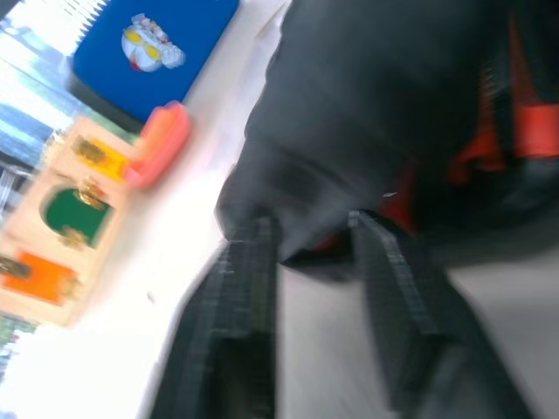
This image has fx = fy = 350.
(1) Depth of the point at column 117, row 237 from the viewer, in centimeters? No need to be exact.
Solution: It's 42cm away.
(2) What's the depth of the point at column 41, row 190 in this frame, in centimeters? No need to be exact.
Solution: It's about 40cm away.
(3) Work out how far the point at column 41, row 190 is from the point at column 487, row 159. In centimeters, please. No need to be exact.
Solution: Best guess: 46cm.
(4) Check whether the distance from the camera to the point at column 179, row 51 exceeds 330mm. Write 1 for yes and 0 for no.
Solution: 1
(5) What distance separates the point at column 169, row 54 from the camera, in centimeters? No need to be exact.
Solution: That's 55cm.
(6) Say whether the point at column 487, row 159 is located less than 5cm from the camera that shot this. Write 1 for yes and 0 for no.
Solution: 0
